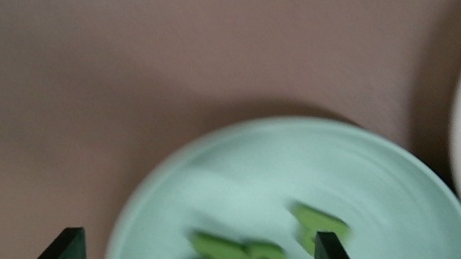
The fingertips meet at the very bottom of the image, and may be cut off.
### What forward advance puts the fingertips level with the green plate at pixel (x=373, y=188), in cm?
about 4.7 centimetres

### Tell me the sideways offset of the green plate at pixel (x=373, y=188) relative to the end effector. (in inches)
right 3.6 inches

